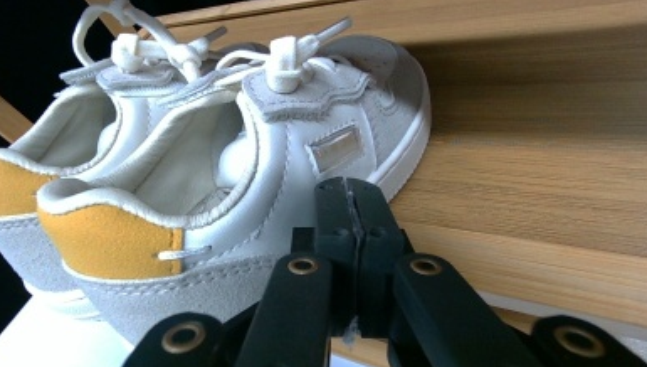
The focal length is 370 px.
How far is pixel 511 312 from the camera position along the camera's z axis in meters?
0.110

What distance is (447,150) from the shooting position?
6.02 inches

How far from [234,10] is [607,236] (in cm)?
32.0

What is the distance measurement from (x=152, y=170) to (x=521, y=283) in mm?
125

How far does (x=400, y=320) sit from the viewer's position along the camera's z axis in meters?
0.073

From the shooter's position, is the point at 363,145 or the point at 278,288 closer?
the point at 278,288

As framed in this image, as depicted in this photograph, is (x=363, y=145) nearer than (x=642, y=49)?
Yes

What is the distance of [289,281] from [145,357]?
0.025 metres

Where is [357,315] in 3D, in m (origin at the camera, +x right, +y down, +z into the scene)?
(0.007, 0.029, 0.079)

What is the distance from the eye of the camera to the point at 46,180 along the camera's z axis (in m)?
0.147

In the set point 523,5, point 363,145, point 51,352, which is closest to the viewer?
point 363,145

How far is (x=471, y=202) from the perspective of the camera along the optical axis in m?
0.133

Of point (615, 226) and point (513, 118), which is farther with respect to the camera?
point (513, 118)

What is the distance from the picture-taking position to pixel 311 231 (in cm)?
9.2

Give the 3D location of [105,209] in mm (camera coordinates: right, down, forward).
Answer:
(-53, 6, 87)

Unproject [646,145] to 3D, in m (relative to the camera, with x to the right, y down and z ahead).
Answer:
(0.110, -0.013, 0.128)

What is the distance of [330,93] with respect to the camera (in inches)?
4.45

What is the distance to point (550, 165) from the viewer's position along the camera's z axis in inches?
5.27

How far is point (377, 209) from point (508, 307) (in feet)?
0.180

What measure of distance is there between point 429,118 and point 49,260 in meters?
0.176

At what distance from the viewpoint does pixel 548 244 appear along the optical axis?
112mm

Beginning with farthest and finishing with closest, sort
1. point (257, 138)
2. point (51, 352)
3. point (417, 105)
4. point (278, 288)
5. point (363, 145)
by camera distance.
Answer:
point (51, 352) → point (417, 105) → point (363, 145) → point (257, 138) → point (278, 288)

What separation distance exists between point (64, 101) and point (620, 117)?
0.766ft
